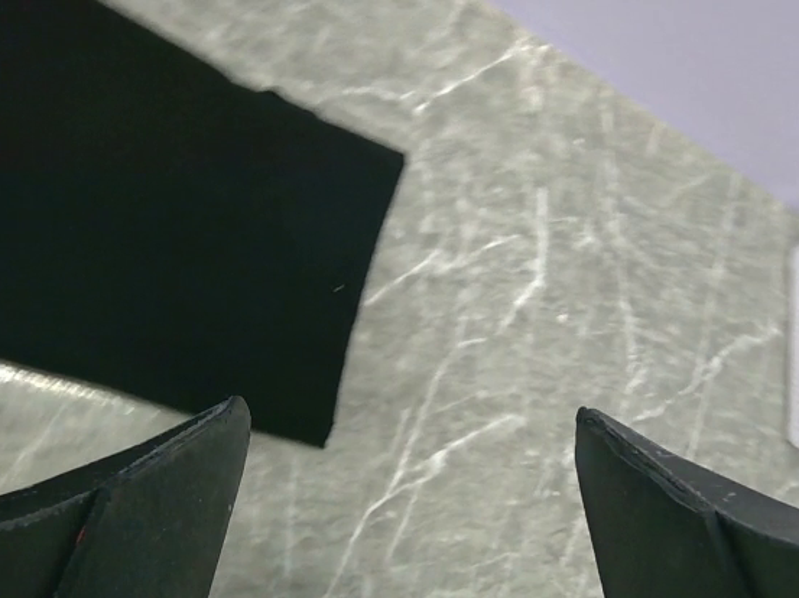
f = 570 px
After going 50 centimetres forward, am I still short of the dark cloth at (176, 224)? Write 1 for yes and 0 for no.
0

how much left or right till im lined up with the dark cloth
Roughly is fine.
left 16 centimetres

